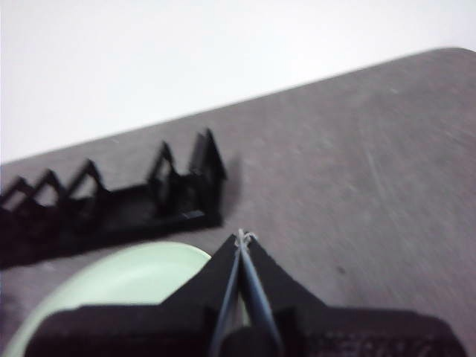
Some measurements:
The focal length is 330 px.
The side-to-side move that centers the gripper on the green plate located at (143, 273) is 0.11 meters left.
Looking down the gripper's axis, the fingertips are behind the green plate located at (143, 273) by 0.18 meters.
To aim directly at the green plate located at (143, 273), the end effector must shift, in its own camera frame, down.
